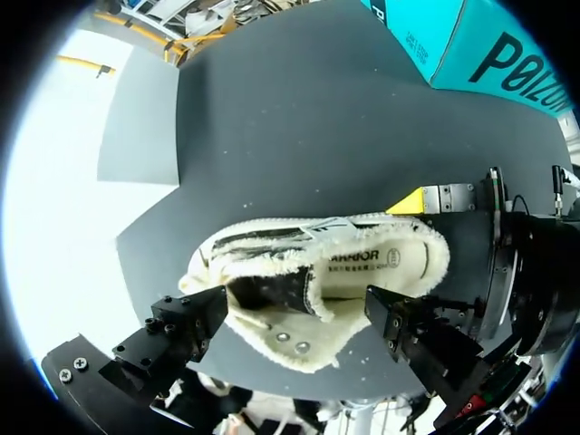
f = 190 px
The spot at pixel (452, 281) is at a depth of 14.9 cm.
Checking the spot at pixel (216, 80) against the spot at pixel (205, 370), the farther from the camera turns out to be the spot at pixel (205, 370).
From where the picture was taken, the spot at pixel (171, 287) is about 28.1 cm away.
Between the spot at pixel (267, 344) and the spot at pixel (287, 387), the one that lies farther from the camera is the spot at pixel (287, 387).
